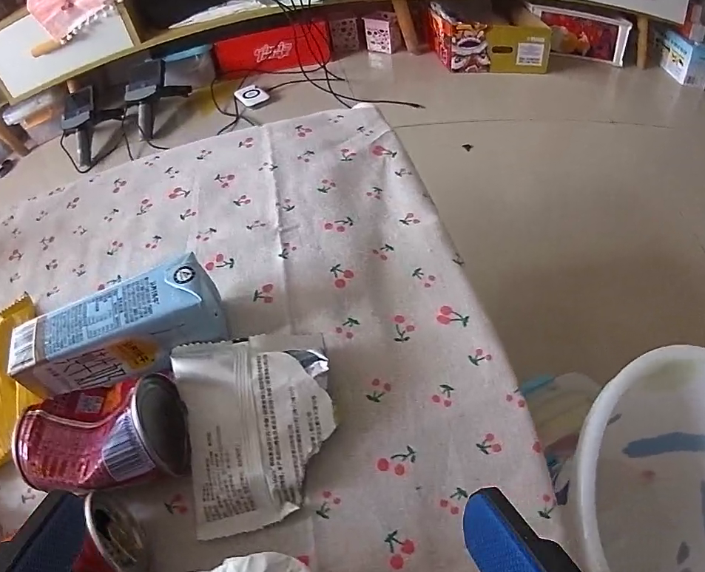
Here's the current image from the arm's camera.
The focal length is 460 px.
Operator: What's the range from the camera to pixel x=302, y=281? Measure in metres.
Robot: approximately 0.261 m
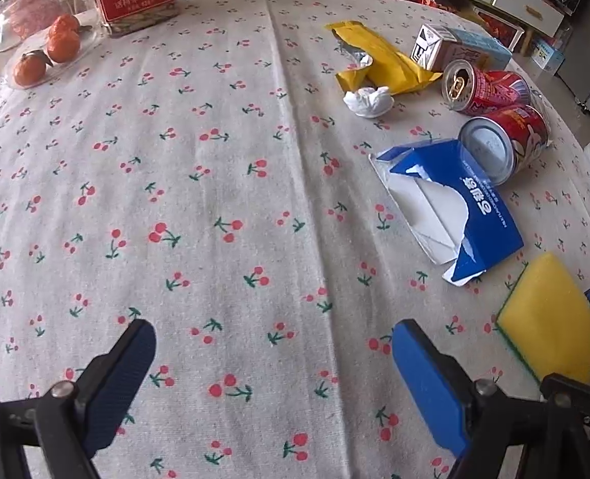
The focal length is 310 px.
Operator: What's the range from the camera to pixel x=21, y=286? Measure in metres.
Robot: approximately 0.131 m
